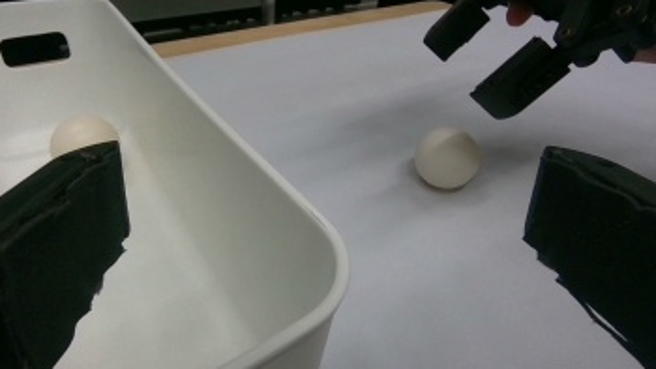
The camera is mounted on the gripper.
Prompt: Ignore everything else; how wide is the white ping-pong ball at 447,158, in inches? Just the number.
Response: 1.6

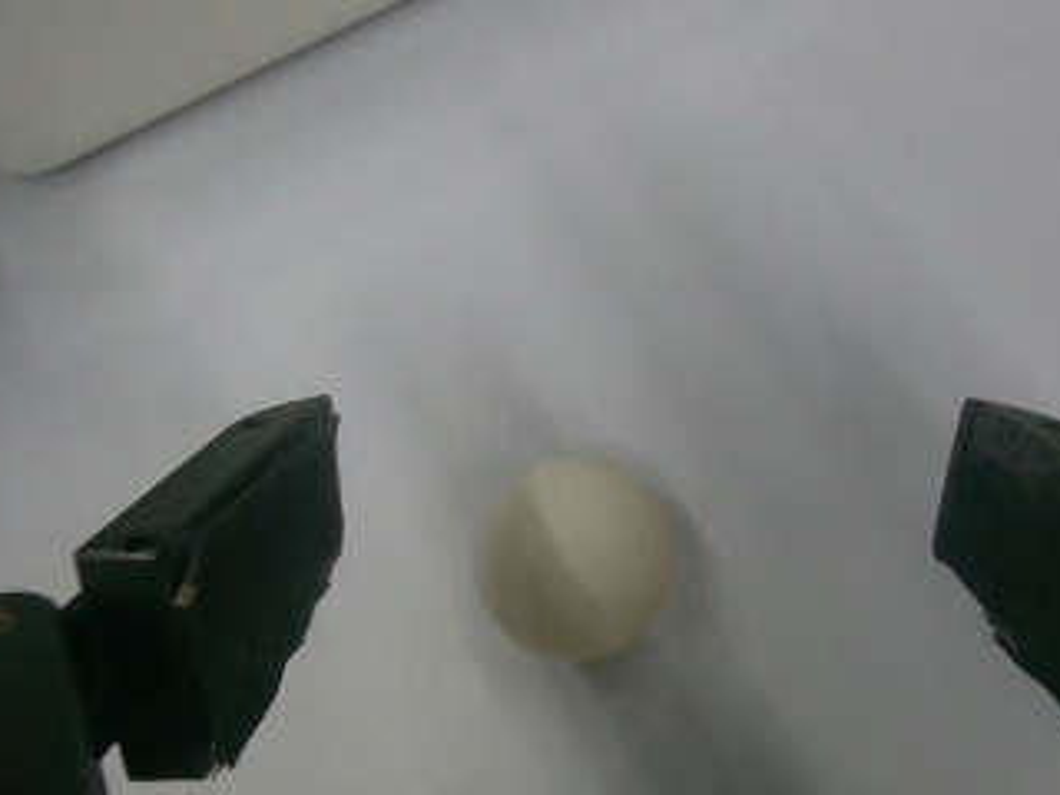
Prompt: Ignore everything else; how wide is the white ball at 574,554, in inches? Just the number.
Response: 1.4

